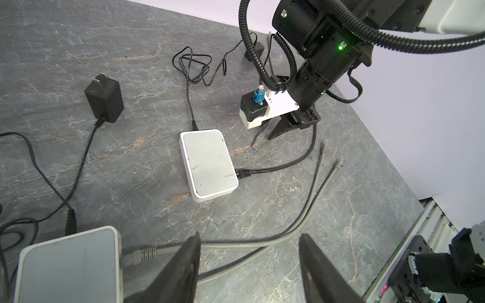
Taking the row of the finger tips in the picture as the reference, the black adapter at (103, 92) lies above it.
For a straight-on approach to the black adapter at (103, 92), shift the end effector 181mm to the left and 50mm up.
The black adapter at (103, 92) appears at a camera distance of 221mm.
